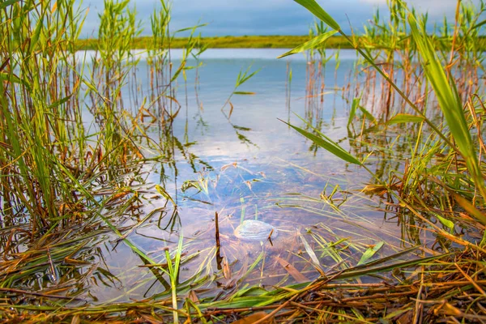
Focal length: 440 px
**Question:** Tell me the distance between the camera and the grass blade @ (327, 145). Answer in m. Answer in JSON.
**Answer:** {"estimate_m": 0.808}

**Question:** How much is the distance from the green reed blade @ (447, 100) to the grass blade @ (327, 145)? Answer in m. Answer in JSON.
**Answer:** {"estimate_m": 0.221}

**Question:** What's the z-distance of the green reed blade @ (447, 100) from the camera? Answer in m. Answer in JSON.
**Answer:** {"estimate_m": 0.656}

